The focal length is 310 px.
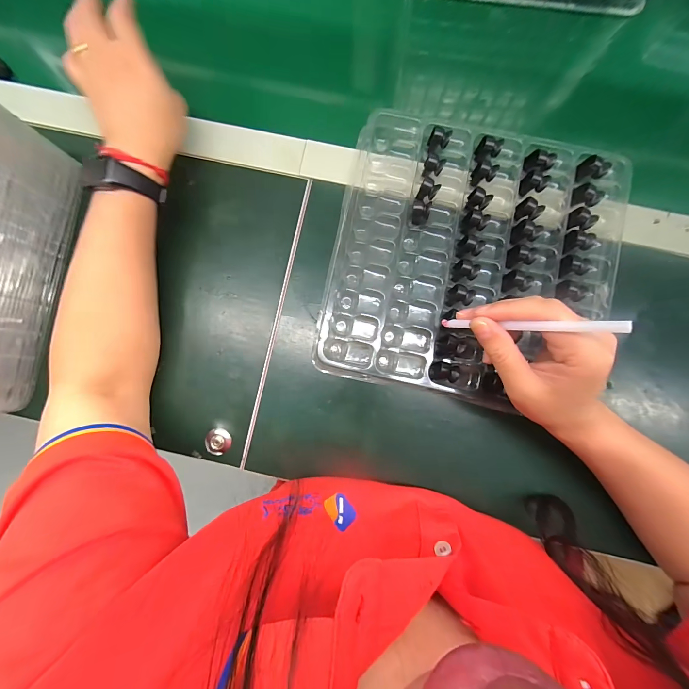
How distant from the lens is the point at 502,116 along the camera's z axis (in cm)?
49.0

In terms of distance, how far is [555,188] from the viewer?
30.4 centimetres

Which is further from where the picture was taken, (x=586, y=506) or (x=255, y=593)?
(x=586, y=506)

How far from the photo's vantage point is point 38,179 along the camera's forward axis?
0.935 feet

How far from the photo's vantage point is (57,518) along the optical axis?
0.170 metres

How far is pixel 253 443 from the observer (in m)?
0.304

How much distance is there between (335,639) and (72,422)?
0.235 metres

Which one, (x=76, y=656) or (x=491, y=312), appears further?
(x=491, y=312)

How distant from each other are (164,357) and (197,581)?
0.212 meters

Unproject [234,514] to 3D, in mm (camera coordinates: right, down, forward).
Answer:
(-77, 119, 217)

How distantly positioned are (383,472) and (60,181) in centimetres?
41.8

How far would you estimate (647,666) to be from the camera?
0.153m

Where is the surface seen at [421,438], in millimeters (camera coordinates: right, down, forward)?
(75, 91, 300)

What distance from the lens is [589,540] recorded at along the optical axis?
290mm

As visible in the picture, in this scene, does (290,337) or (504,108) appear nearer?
(290,337)

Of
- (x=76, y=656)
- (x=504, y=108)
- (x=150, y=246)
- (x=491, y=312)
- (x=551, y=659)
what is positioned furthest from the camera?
(x=504, y=108)

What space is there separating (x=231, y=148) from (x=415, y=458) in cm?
36.0

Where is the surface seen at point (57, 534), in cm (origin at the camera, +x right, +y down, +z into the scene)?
(-15.3, 10.1, 16.5)

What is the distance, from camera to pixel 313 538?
19.9 centimetres

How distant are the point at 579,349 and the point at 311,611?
20.4 cm

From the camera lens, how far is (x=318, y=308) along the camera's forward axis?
310 millimetres

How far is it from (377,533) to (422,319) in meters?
0.181

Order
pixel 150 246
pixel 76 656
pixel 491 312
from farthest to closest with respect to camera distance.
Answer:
pixel 150 246 > pixel 491 312 > pixel 76 656
